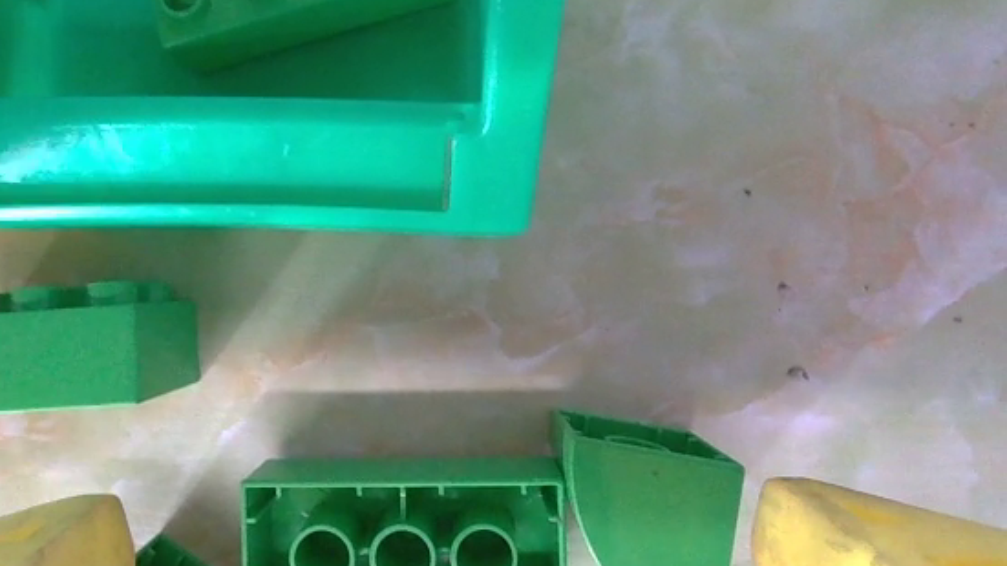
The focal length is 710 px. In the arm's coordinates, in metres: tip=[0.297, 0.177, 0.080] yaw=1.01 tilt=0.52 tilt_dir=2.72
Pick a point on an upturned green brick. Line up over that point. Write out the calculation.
Upturned green brick: pixel (404, 550)
Where the gripper would land: (463, 430)
Gap right in the picture ≈ -0.011 m
Gap up in the picture ≈ -0.021 m
Picture right, in the arm's axes = (cos(yaw), sin(yaw)) = (cos(1.01), sin(1.01)) = (0.532, 0.847)
Picture up, in the arm's axes = (-sin(yaw), cos(yaw)) = (-0.847, 0.532)
Move = gap right · picture right + gap up · picture up = -0.011 · (0.532, 0.847) + (-0.021) · (-0.847, 0.532) = (0.012, -0.020) m
New position = tip + move = (0.297, 0.177) + (0.012, -0.020) = (0.309, 0.157) m
Distance to move = √(0.012² + (-0.020)²) = 0.023 m
Lined up already (within 0.02 m)? 0.023 ≥ 0.02, so no
